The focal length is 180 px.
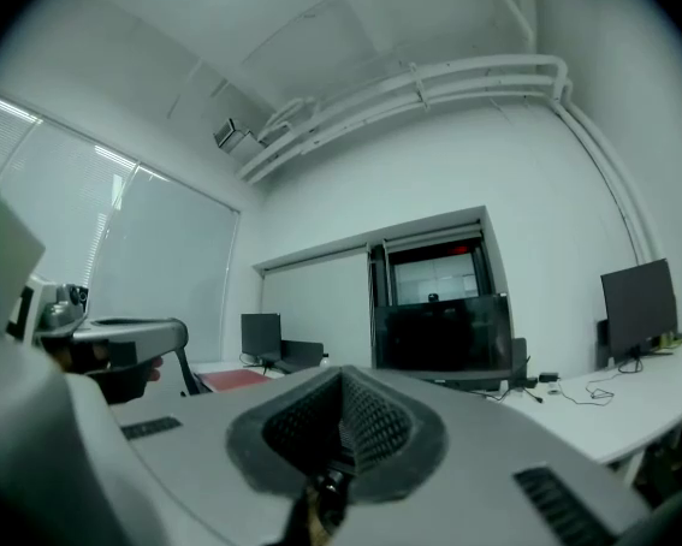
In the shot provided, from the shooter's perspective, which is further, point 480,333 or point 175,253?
point 175,253

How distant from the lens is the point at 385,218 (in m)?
1.298

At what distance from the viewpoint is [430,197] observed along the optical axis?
1.158 meters

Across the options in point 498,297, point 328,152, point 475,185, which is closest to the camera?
point 498,297

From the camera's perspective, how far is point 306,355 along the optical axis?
4.095ft

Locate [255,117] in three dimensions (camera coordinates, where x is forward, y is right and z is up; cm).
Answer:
(198.7, -120.5, 223.7)

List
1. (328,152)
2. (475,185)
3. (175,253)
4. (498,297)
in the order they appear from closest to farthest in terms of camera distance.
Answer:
(498,297) < (475,185) < (175,253) < (328,152)

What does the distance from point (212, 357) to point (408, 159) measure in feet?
8.360

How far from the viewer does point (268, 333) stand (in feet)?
4.431

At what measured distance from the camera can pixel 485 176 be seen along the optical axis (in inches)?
38.66

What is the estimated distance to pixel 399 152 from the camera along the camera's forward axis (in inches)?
54.18

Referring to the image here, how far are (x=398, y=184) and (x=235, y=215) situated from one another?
181.2 centimetres

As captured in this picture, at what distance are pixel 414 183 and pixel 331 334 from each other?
1.368 m

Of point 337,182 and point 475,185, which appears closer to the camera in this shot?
point 475,185

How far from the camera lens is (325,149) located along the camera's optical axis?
189.9 centimetres

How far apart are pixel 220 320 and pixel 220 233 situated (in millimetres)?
931

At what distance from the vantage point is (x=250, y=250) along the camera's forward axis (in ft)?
6.731

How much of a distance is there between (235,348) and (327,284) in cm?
123.5

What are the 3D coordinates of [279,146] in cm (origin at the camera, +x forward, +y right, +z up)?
(161.9, -63.1, 132.6)

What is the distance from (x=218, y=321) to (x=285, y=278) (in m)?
0.841

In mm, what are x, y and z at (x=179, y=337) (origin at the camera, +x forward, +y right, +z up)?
(747, -864, -342)

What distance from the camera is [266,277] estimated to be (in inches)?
81.90

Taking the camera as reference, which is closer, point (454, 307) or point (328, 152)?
point (454, 307)
